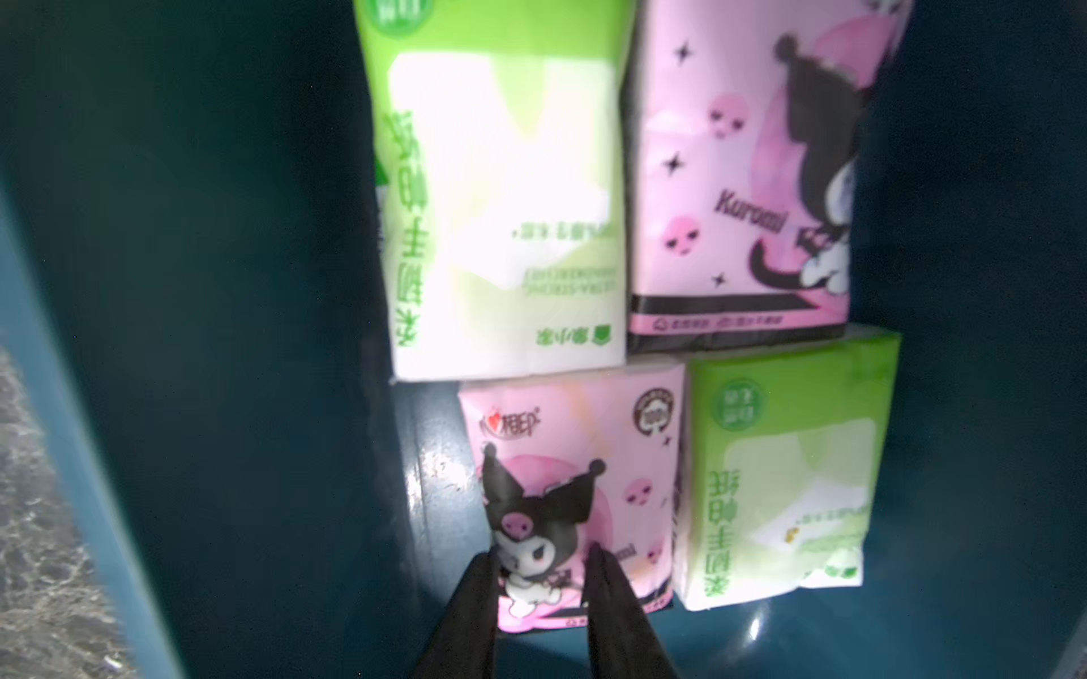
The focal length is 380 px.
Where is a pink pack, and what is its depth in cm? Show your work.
Position in the image: (575, 437)
Edge pixels: (486, 510), (672, 484)
Span in pixels = √((672 - 486)² + (510 - 484)²) = 188 px
Actual span ≈ 4.5 cm
Depth = focal length × actual span / span in pixels = 380 × 4.5 / 188 = 9.1 cm
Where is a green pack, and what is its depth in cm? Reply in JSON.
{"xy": [787, 411], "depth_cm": 8.7}
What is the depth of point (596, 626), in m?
0.07
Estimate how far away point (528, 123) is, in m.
0.07
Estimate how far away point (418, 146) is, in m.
0.06
